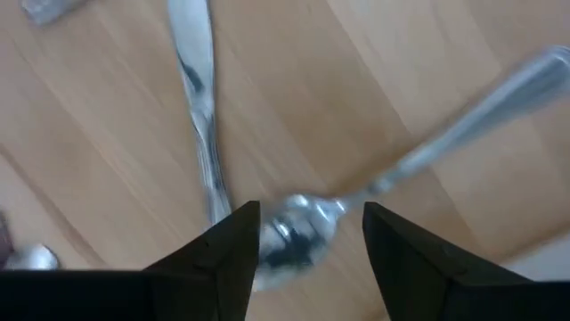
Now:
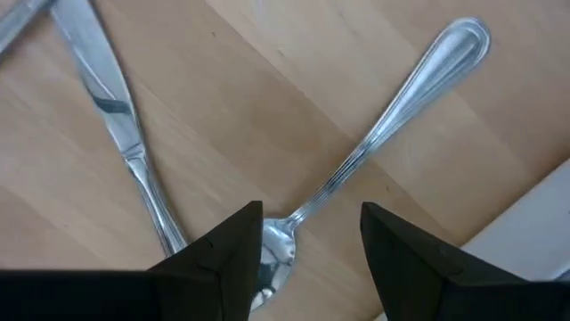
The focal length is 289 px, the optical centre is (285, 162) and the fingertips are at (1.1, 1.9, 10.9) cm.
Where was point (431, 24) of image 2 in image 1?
[523, 44]
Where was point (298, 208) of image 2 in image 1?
[344, 196]
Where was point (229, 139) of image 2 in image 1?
[294, 114]
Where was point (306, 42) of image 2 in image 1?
[397, 38]
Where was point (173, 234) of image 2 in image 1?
[219, 196]
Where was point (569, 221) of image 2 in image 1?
out of view
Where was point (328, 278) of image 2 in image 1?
[355, 270]
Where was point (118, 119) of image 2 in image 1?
[195, 83]
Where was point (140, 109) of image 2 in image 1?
[218, 67]
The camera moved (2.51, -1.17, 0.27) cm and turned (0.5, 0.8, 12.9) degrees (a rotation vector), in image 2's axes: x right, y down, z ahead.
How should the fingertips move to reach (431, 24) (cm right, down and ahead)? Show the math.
Same point in image 1: (523, 44)
Lens distortion: small
Without the rotation = (523, 44) rotated by (-0.5, -0.8, -12.9) degrees = (484, -1)
Disparity in x = 484 − 431 = 53 px
Pixels from centre = 484 − 285 = 199 px
Depth = (focal length × move right − pixels from centre × move ahead) ÷ disparity = (289 × 2.51 − 199 × 0.27) ÷ 53 = (725.39 − 53.73) ÷ 53 = 671.66 ÷ 53 = 12.7 cm
Right of the camera = (x − centre x) × depth ÷ focal length = (431 − 285) × 12.7 ÷ 289 = 6.4 cm
Down from the camera = (y − centre y) × depth ÷ focal length = (24 − 162) × 12.7 ÷ 289 = -6.1 cm
From the fingertips = (right, down, depth) − fingertips = (6.4, -6.1, 12.7) − (1.1, 1.9, 10.9) = (5.3, -8.0, 1.8) cm
Between the fingers? no
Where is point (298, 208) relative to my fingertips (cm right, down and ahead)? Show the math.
Same point in image 1: (344, 196)
Lens distortion: small
Without the rotation = (344, 196) rotated by (-0.5, -0.8, -12.9) degrees = (346, 185)
Disparity in x = 346 − 298 = 48 px
Pixels from centre = 346 − 285 = 61 px
Depth = (focal length × move right − pixels from centre × move ahead) ÷ disparity = (289 × 2.51 − 61 × 0.27) ÷ 48 = (725.39 − 16.47) ÷ 48 = 708.92 ÷ 48 = 14.8 cm
Right of the camera = (x − centre x) × depth ÷ focal length = (298 − 285) × 14.8 ÷ 289 = 0.7 cm
Down from the camera = (y − centre y) × depth ÷ focal length = (208 − 162) × 14.8 ÷ 289 = 2.4 cm
From the fingertips = (right, down, depth) − fingertips = (0.7, 2.4, 14.8) − (1.1, 1.9, 10.9) = (-0.4, 0.5, 3.9) cm
Between the fingers? no
